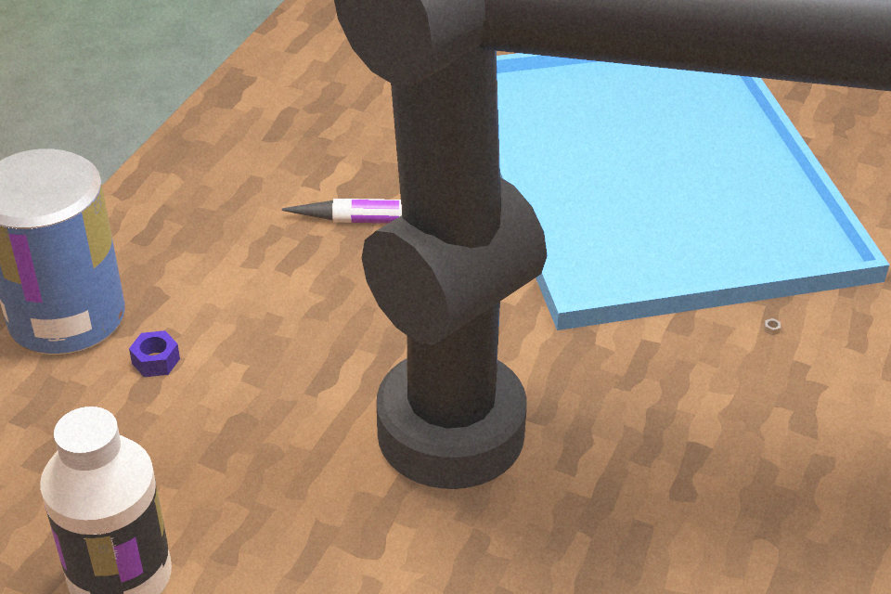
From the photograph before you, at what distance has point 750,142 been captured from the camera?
3.443 ft

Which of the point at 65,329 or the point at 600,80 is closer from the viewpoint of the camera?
the point at 65,329

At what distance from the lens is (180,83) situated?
2222 millimetres

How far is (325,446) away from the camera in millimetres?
828

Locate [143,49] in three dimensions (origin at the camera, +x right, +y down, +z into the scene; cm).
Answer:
(-48.9, -40.1, 229.1)

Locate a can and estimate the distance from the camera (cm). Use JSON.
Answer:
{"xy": [57, 253], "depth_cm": 82.4}

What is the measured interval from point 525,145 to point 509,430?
1.027ft

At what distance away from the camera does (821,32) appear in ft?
2.049

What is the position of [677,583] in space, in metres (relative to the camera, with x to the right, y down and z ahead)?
(0.125, 0.154, 0.759)

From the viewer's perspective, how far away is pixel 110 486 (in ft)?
2.254

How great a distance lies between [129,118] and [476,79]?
1.587 m

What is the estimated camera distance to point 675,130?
1060mm

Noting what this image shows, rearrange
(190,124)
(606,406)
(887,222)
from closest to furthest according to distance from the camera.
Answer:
(606,406), (887,222), (190,124)

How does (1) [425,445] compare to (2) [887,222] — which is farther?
(2) [887,222]

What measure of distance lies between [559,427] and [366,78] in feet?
1.282

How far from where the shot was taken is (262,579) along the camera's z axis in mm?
757

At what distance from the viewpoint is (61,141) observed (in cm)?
210.4

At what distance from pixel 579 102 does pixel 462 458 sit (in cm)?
39.6
